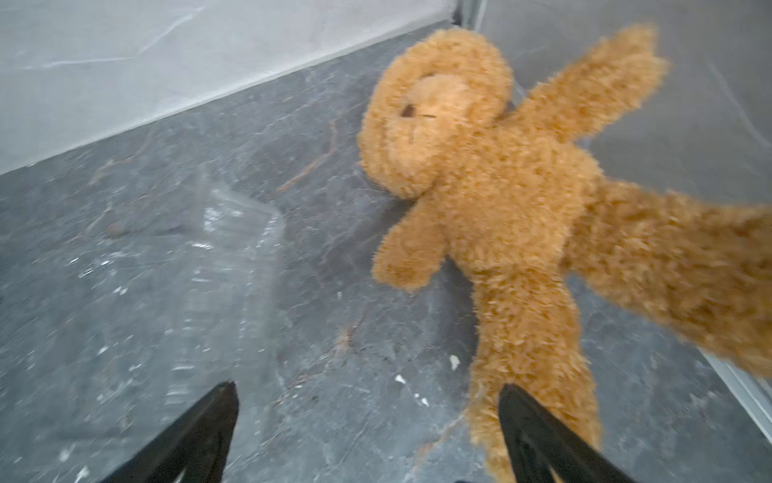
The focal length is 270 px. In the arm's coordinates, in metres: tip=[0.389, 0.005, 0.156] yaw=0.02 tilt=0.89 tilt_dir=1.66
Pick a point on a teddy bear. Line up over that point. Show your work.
Teddy bear: at (501, 188)
Where the gripper would land: (387, 383)
Gap right in the picture ≈ 0.084 m
Gap up in the picture ≈ 0.117 m
Picture right, in the arm's axes = (cos(yaw), sin(yaw)) = (cos(0.02), sin(0.02)) = (1.000, 0.020)
Picture up, in the arm's axes = (-sin(yaw), cos(yaw)) = (-0.020, 1.000)
Move = gap right * picture right + gap up * picture up = 0.084 * (1.000, 0.020) + 0.117 * (-0.020, 1.000) = (0.082, 0.119) m
New position = tip + move = (0.389, 0.005) + (0.082, 0.119) = (0.471, 0.124) m
Distance to move = sqrt(0.082^2 + 0.119^2) = 0.145 m
Lined up already (within 0.02 m)? 0.145 >= 0.02, so no
